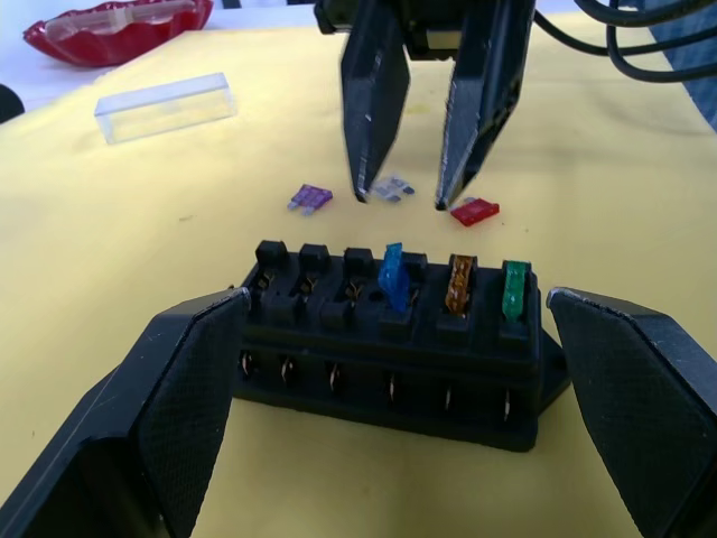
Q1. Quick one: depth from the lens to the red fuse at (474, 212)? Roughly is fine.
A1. 0.21 meters

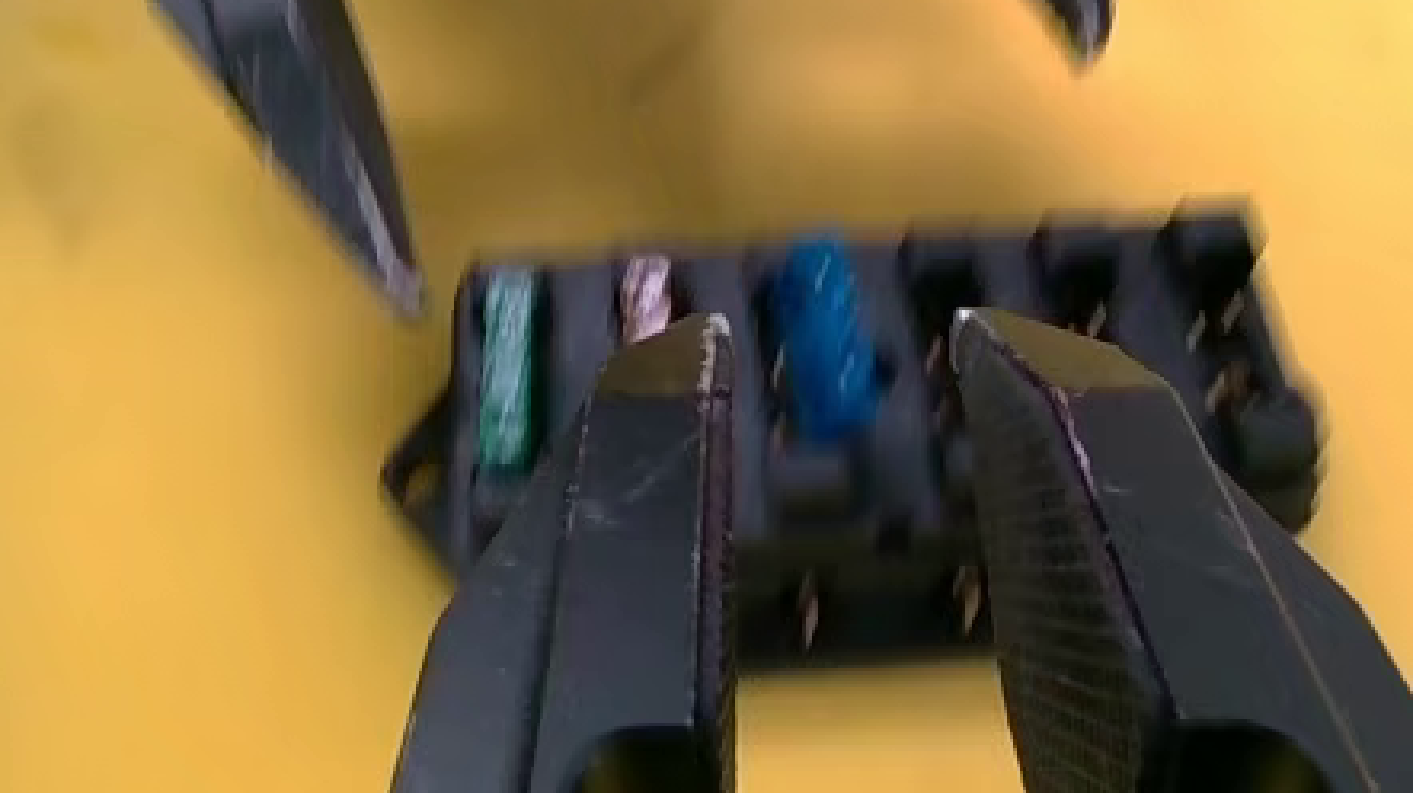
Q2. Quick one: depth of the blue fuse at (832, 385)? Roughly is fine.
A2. 0.13 meters

